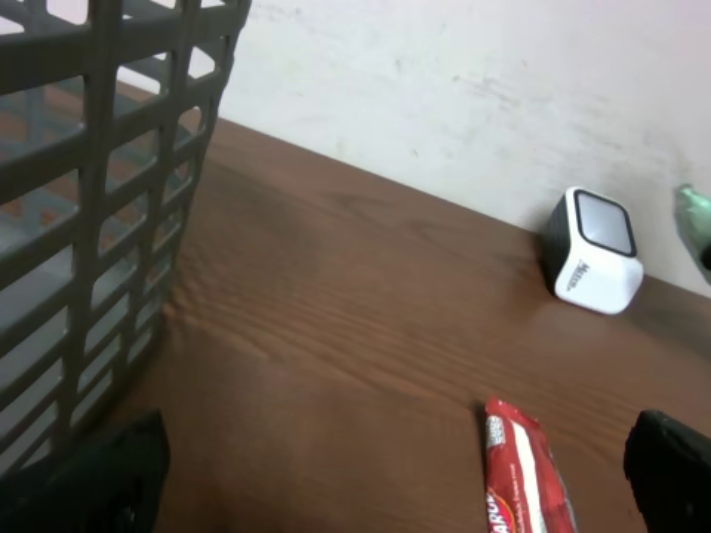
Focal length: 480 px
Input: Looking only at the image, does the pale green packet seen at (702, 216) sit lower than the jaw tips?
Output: No.
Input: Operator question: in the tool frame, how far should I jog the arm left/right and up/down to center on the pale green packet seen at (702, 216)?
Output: 26.6 cm right and 7.0 cm down.
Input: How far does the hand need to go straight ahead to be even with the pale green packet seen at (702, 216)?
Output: 31.9 cm.
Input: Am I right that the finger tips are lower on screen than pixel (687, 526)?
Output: No.
